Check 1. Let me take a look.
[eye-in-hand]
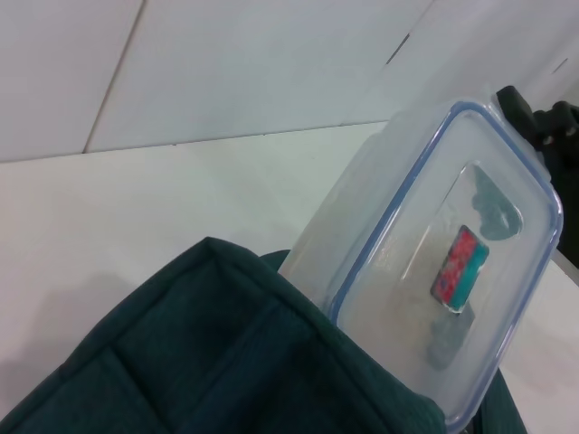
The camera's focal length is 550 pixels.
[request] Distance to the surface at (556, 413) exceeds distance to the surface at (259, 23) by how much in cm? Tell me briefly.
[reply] Around 11.4 centimeters deeper.
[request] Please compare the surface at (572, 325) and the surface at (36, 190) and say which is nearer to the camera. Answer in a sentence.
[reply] The nearer one is the surface at (36, 190).
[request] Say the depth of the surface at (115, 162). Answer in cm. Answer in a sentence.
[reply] It's about 48.3 centimeters away.
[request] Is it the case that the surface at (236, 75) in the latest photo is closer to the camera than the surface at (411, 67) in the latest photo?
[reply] yes
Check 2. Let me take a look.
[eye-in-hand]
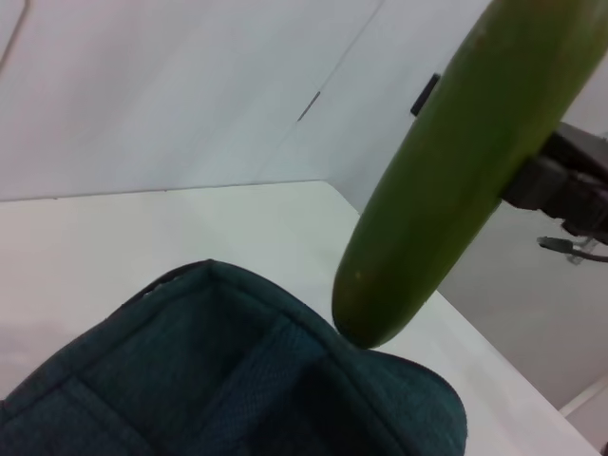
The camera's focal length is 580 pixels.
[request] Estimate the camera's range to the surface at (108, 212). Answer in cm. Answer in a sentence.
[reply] That's 52.2 centimeters.
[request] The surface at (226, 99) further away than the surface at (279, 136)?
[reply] no
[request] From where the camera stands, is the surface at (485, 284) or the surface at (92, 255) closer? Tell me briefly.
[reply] The surface at (92, 255).
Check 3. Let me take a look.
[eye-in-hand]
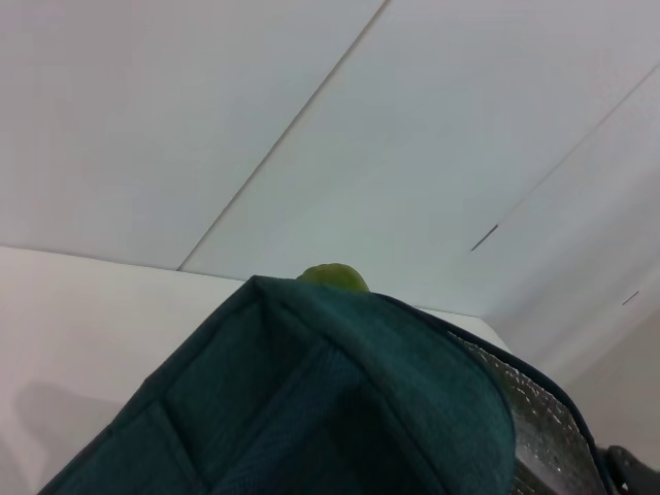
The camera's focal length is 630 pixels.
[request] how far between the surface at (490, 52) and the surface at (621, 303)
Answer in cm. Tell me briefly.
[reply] Close to 97.0 centimeters.
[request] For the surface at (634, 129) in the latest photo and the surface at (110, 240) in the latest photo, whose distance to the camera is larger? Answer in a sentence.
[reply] It's the surface at (634, 129) in the latest photo.
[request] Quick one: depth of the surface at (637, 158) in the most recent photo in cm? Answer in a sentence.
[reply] The depth is 79.4 centimeters.
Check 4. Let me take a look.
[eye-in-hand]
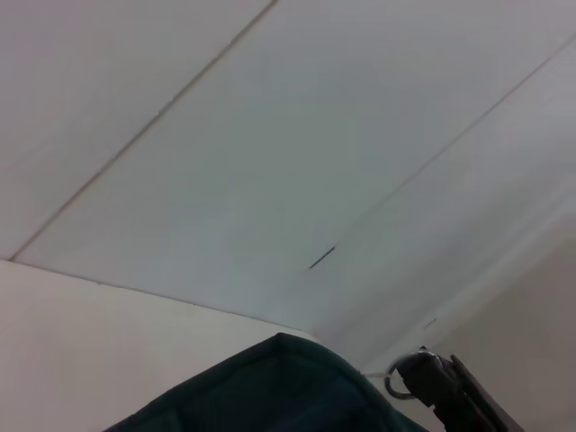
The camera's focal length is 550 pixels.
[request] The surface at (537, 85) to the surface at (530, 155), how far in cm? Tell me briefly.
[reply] Best guess: 19.1 centimeters.
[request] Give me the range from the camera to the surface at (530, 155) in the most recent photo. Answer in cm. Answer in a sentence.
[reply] It's roughly 83.2 centimeters from the lens.
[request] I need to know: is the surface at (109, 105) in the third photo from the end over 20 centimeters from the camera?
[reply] yes
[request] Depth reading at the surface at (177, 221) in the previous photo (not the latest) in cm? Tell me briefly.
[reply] Approximately 46.3 centimeters.
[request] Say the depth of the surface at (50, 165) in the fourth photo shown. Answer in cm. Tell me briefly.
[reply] Approximately 36.4 centimeters.
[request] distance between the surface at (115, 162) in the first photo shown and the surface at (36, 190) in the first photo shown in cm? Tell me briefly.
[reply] Somewhere around 8.0 centimeters.
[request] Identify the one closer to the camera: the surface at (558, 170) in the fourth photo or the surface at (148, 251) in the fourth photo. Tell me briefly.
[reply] The surface at (148, 251) in the fourth photo, I think.
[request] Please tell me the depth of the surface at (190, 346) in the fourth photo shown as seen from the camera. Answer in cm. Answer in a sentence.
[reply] It's 54.9 centimeters away.
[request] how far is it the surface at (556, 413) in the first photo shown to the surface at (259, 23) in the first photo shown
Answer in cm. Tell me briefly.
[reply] Roughly 49.4 centimeters.
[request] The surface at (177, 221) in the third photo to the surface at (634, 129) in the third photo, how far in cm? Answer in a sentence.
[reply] That's roughly 54.7 centimeters.
